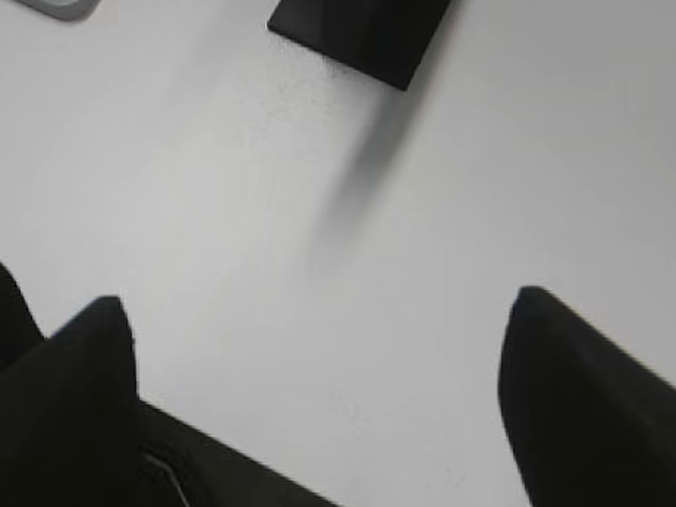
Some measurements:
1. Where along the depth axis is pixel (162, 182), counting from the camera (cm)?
33.5 cm
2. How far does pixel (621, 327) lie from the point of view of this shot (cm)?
33.3 cm
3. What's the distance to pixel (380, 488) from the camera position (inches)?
12.2 in
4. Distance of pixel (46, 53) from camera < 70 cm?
yes
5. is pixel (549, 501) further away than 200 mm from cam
no
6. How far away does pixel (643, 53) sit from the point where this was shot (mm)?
368 mm
